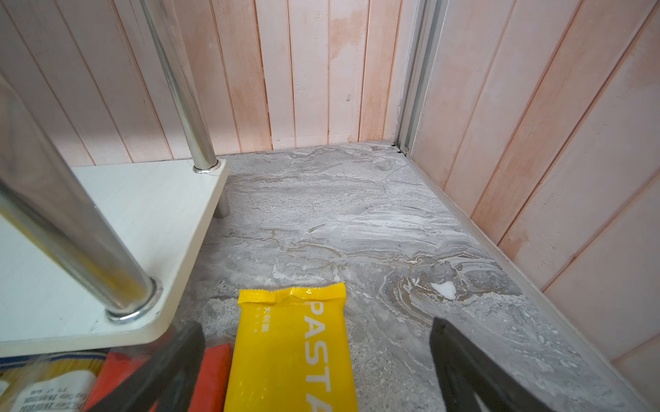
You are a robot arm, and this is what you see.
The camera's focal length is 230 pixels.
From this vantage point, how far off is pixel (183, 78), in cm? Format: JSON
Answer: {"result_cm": 21.4}
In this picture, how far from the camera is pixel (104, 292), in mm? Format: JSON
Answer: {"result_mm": 125}
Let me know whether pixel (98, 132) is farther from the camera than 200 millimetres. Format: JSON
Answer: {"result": true}
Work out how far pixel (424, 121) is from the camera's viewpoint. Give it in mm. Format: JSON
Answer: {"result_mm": 446}
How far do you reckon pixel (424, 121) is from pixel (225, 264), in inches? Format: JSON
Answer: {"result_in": 16.7}
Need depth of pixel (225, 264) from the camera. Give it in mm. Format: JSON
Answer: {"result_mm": 246}
